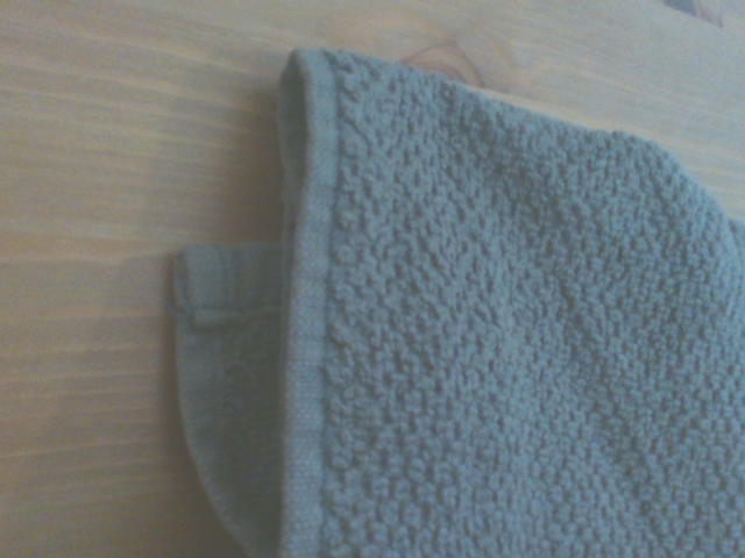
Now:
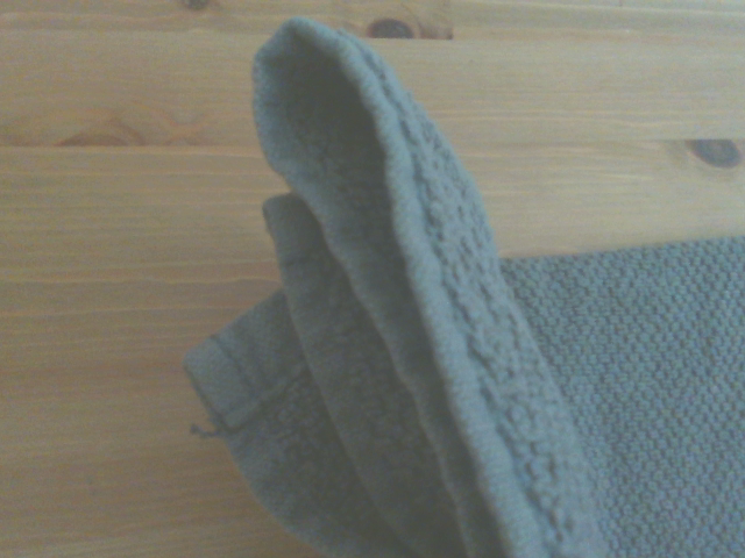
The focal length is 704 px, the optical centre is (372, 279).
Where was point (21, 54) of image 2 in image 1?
out of view
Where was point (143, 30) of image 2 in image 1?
out of view
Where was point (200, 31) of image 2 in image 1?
out of view
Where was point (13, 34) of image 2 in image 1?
out of view
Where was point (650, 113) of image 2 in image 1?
out of view
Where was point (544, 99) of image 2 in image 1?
out of view
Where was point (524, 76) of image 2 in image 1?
out of view
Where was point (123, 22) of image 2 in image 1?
out of view
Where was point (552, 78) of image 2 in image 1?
out of view
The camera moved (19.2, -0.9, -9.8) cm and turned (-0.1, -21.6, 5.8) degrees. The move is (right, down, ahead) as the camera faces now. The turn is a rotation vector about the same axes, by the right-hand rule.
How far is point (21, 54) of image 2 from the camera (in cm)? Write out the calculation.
In image 1: out of view, so can't triangulate
Depth by eye: about 26.9 cm
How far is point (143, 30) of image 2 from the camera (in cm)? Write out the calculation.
In image 1: out of view, so can't triangulate
Depth by eye: about 28.2 cm
